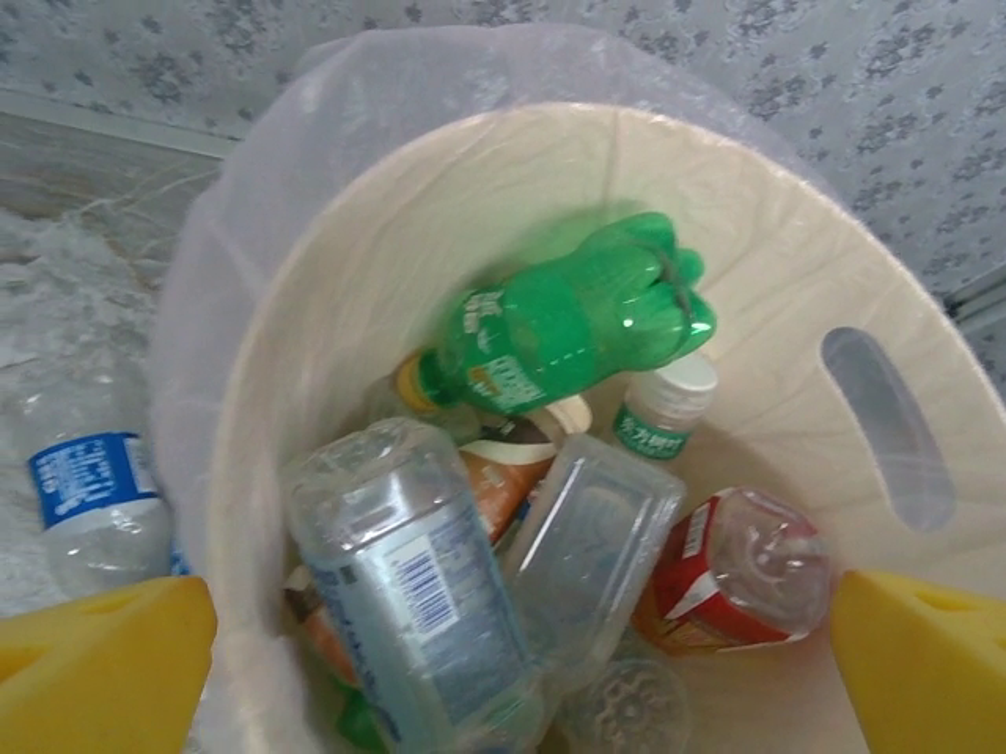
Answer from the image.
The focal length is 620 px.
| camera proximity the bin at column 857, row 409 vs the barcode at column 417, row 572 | the barcode |
